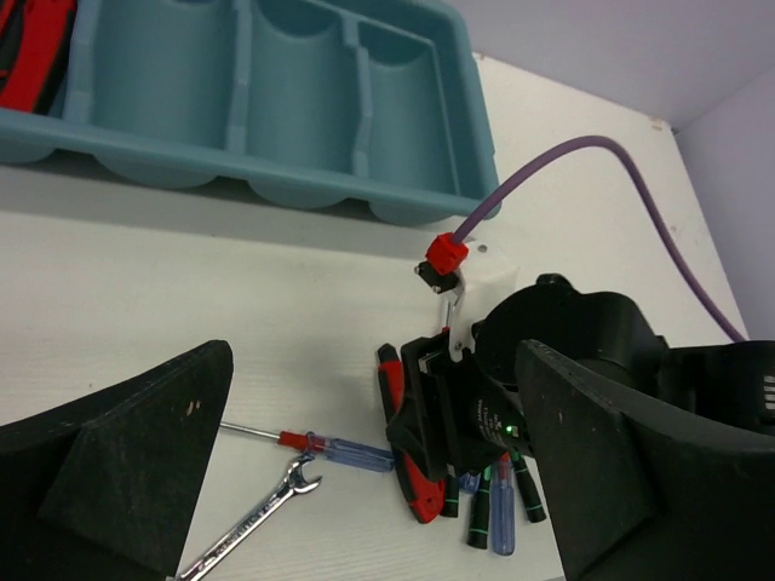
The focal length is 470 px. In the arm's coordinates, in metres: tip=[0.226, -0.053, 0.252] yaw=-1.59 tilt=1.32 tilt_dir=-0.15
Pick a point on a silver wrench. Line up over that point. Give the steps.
Silver wrench: pixel (292, 484)
Going straight down, the gripper lands at: (240, 438)
Offset right in the picture: about 0.044 m
Offset up in the picture: about -0.034 m
Picture right, in the arm's axes = (cos(yaw), sin(yaw)) = (cos(-1.59), sin(-1.59)) = (-0.019, -1.000)
Picture up, in the arm's axes = (-sin(yaw), cos(yaw)) = (1.000, -0.019)
Move = offset right * picture right + offset up * picture up = 0.044 * (-0.019, -1.000) + (-0.034) * (1.000, -0.019) = (-0.035, -0.043) m
Target = tip + move = (0.226, -0.053) + (-0.035, -0.043) = (0.191, -0.096) m
Length of the move = sqrt((-0.035)^2 + (-0.043)^2) = 0.055 m
Lined up already (within 0.02 m)? 0.055 >= 0.02, so no
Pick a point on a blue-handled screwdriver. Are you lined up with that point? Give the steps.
Blue-handled screwdriver: pixel (337, 450)
Going straight down, the gripper lands at: (240, 438)
Offset right in the picture: about 0.077 m
Offset up in the picture: about -0.008 m
Picture right, in the arm's axes = (cos(yaw), sin(yaw)) = (cos(-1.59), sin(-1.59)) = (-0.019, -1.000)
Picture up, in the arm's axes = (-sin(yaw), cos(yaw)) = (1.000, -0.019)
Move = offset right * picture right + offset up * picture up = 0.077 * (-0.019, -1.000) + (-0.008) * (1.000, -0.019) = (-0.009, -0.077) m
Target = tip + move = (0.226, -0.053) + (-0.009, -0.077) = (0.217, -0.130) m
Length of the move = sqrt((-0.009)^2 + (-0.077)^2) = 0.078 m
Lined up (within 0.02 m)? 0.078 >= 0.02, so no
